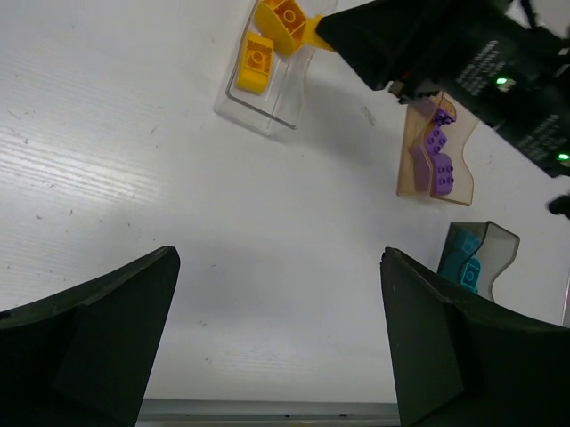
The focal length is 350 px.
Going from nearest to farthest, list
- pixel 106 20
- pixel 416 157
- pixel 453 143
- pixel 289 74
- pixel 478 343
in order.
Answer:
1. pixel 478 343
2. pixel 106 20
3. pixel 289 74
4. pixel 416 157
5. pixel 453 143

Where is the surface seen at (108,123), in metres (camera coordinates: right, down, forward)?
(-0.172, -0.091, 0.338)

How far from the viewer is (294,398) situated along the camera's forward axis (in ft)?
1.423

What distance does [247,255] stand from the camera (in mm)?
402

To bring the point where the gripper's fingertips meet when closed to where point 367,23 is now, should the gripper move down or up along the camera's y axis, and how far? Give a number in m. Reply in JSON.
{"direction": "up", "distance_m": 0.158}

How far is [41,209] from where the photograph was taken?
316mm

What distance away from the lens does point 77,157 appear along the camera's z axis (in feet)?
1.072

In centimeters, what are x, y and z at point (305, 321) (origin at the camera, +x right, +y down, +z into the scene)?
(2.6, 13.1, 43.7)

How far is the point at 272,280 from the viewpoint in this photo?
416 millimetres

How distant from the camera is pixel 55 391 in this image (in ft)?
0.239

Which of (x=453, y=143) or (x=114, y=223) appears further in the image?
(x=453, y=143)

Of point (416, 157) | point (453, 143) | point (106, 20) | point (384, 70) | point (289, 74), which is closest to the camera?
point (384, 70)

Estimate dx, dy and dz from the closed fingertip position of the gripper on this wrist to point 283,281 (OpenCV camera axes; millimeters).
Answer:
(4, 62, 273)

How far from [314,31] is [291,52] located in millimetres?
117

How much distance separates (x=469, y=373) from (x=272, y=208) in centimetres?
34.8

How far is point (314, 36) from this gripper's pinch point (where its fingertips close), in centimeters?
21.9

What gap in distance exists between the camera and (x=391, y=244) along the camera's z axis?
493mm

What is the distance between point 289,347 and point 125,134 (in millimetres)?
303

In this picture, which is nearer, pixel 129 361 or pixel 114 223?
pixel 129 361

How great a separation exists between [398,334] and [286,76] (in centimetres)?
36.7

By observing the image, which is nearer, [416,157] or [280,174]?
[280,174]

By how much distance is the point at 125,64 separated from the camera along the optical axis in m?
0.343

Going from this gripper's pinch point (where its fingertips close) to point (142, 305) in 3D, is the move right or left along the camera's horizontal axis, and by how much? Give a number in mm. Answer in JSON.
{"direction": "left", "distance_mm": 40}

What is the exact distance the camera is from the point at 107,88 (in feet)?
1.104

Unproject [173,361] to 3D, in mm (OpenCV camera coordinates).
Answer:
(-119, 154, 369)

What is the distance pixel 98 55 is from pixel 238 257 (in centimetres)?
24.6

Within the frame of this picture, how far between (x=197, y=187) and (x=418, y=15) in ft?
0.836
